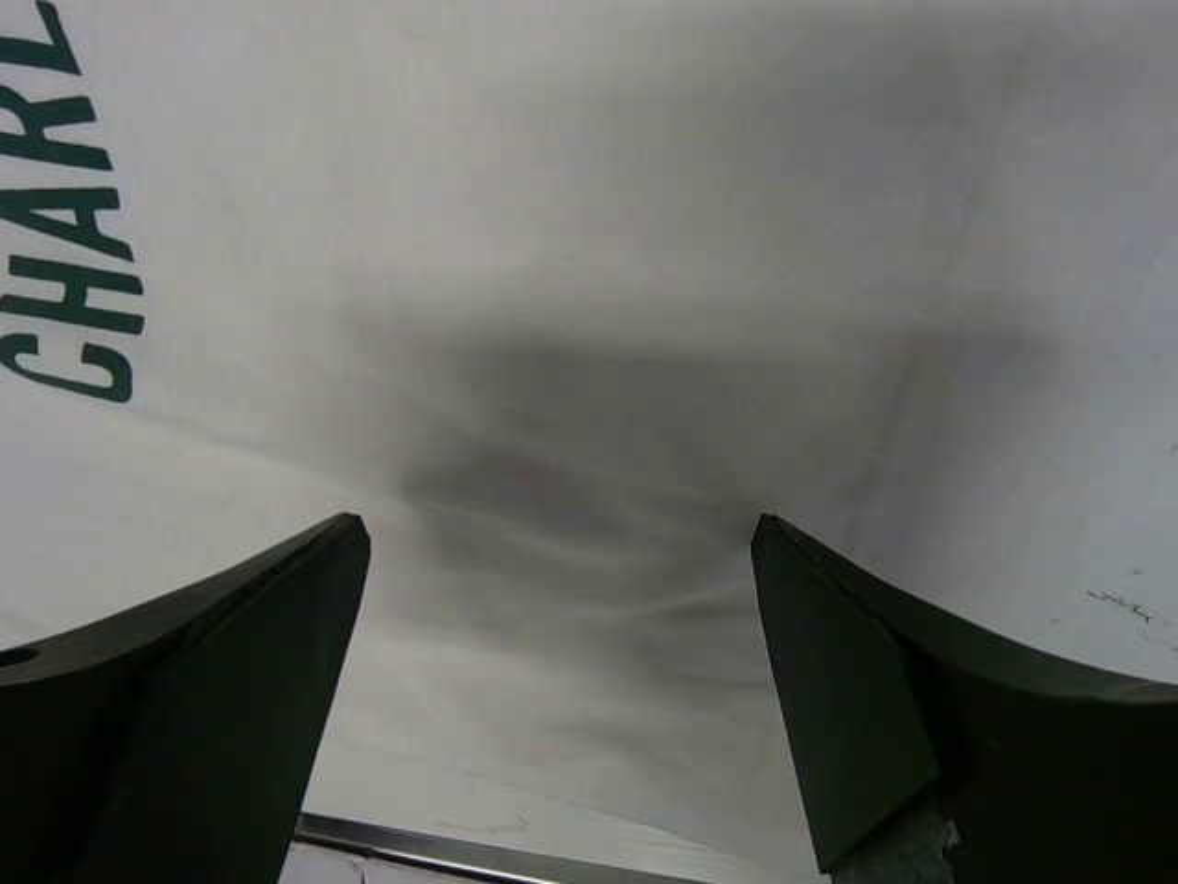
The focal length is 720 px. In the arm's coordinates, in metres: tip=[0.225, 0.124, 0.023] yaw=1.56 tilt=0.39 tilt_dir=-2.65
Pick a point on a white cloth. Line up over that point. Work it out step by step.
White cloth: pixel (558, 286)
Going straight down, the gripper lands at: (573, 495)
Gap right in the image ≈ -0.003 m
Gap up in the image ≈ 0.049 m
Image right, in the arm's axes = (cos(yaw), sin(yaw)) = (cos(1.56), sin(1.56)) = (0.011, 1.000)
Image up, in the arm's axes = (-sin(yaw), cos(yaw)) = (-1.000, 0.011)
Move = gap right × image right + gap up × image up = -0.003 × (0.011, 1.000) + 0.049 × (-1.000, 0.011) = (-0.049, -0.002) m
Goal = tip + move = (0.225, 0.124) + (-0.049, -0.002) = (0.176, 0.122) m
Length of the move = √((-0.049)² + (-0.002)²) = 0.049 m
Lined up before moving (within 0.02 m)? 0.049 ≥ 0.02, so no
